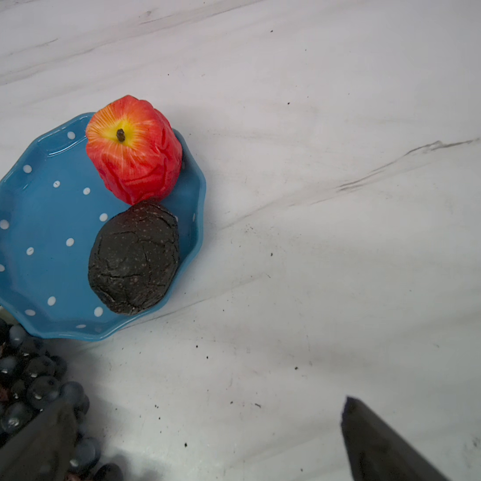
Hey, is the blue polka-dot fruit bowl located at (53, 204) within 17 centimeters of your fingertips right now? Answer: no
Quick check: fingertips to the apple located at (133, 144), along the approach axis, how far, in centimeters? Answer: The approach depth from the fingertips to the apple located at (133, 144) is about 14.7 centimeters.
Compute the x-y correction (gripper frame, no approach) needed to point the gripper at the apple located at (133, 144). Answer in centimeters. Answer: The in-plane displacement from the gripper axis to the apple located at (133, 144) amounts to 5.2 centimeters to the left and 6.0 centimeters up.
